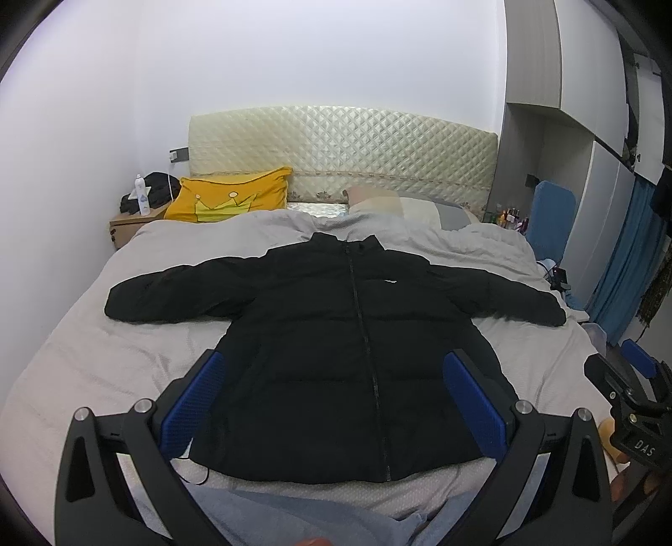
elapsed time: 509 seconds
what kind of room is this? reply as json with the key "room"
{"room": "bedroom"}
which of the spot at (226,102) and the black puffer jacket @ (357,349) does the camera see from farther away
spot at (226,102)
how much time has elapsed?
509 seconds have elapsed.
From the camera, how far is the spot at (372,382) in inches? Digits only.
14.9
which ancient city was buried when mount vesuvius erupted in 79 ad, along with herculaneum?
it was pompeii.
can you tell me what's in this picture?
a black zip-up jacket is spread out on a bed with pale bedding, with a yellow pillow behind it and gripper jaws with blue pads in front.
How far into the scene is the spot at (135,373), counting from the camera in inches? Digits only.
15.1
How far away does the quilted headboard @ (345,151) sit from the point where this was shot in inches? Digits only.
46.0
